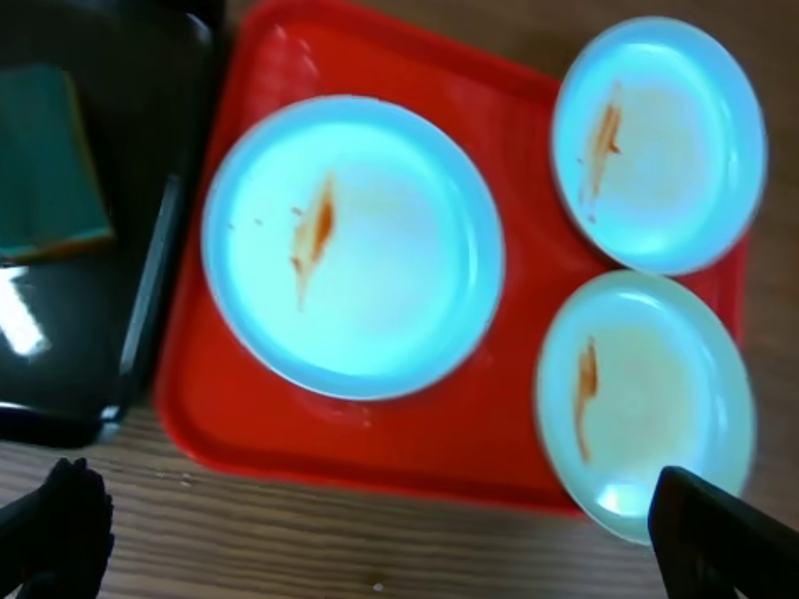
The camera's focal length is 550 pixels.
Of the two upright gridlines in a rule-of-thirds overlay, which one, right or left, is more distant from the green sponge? Right.
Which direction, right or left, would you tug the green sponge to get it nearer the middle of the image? Right.
